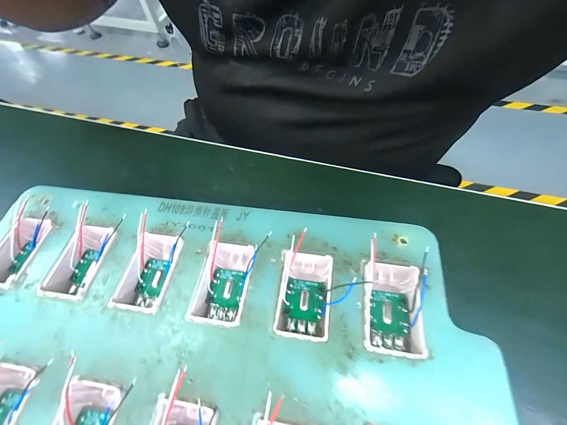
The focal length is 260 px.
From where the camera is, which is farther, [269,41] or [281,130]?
[281,130]

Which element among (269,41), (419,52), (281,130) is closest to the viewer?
(419,52)

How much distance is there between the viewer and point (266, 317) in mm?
95

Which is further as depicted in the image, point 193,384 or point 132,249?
point 132,249

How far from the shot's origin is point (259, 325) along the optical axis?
3.67 inches

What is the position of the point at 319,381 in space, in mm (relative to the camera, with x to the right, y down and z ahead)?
(12, 55, 83)

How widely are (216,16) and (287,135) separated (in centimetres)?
9.9

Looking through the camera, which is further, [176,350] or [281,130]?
[281,130]

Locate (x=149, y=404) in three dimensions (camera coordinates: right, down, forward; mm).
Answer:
(-43, 62, 82)

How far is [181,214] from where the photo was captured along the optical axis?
0.391ft

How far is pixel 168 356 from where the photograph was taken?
90 mm

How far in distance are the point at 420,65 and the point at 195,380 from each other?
0.199 m

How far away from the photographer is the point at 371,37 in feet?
0.541

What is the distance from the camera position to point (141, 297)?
0.353 ft

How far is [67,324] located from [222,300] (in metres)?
0.058

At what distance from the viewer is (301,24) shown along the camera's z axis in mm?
171

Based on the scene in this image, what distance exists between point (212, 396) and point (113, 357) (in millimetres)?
39

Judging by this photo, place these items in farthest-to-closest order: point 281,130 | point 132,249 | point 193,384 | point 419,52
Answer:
point 281,130 > point 419,52 > point 132,249 > point 193,384

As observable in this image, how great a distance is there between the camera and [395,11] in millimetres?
149

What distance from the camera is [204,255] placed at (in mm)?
108

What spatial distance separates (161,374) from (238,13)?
0.210 m

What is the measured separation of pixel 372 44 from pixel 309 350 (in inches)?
7.28

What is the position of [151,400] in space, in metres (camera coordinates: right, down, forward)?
(-0.043, 0.061, 0.083)
